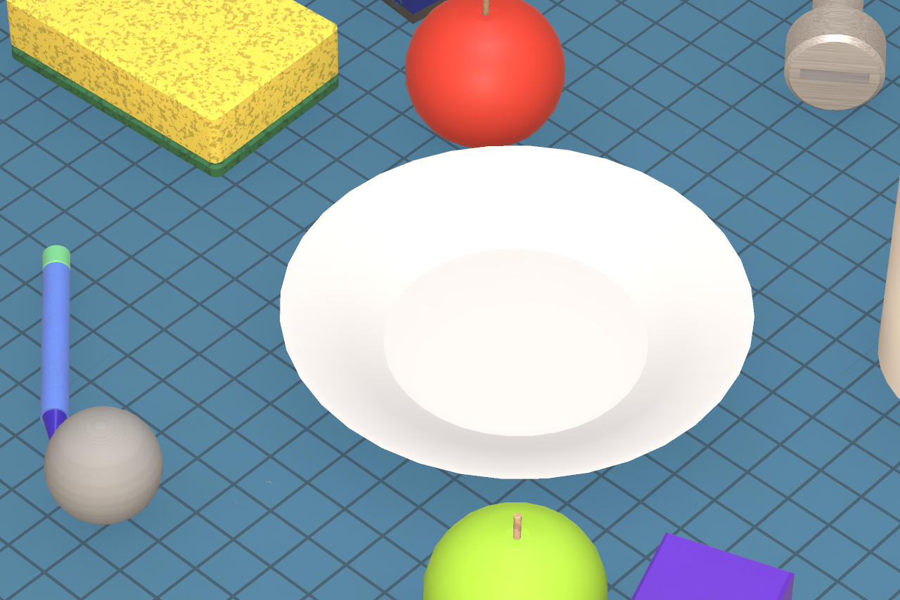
Prompt: Estimate how far the plate at (517, 312) lies from the pen at (55, 338) in the physical scene.
Response: About 0.16 m.

Prompt: What's the length of the vector from the ball at (103, 465) to pixel (206, 504)?
Response: 0.05 m or so.

Prompt: If you measured straight from pixel (860, 84) to pixel (732, 133) with a ruler, what would you get?
Response: The distance is about 0.05 m.

Prompt: If I drew a straight line from pixel (168, 194) to pixel (64, 312), how long would it be?
Response: Estimated: 0.08 m.

Prompt: For this image, determine the depth of the plate at (517, 312).
Response: Roughly 1.27 m from the viewpoint.

